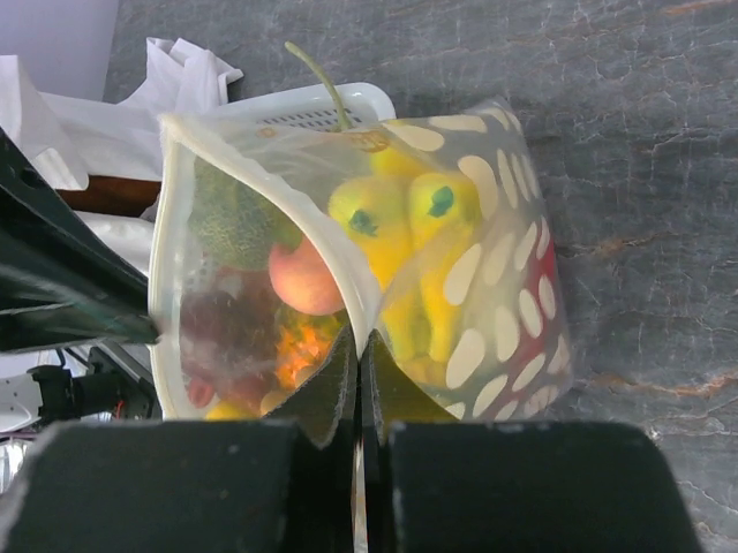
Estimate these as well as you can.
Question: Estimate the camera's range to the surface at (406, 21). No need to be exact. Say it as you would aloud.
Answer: forty-four centimetres

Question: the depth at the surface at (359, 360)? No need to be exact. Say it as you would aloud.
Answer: twelve centimetres

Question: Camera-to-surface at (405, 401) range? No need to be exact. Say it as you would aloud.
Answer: nine centimetres

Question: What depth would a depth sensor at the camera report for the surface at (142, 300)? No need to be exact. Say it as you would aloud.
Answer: twenty centimetres

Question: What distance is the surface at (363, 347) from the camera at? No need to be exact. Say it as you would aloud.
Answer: thirteen centimetres

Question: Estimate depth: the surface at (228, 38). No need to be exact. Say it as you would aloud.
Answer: fifty-eight centimetres

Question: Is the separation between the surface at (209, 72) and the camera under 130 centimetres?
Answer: yes

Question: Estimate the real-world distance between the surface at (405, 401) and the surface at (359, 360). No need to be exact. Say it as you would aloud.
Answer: three centimetres

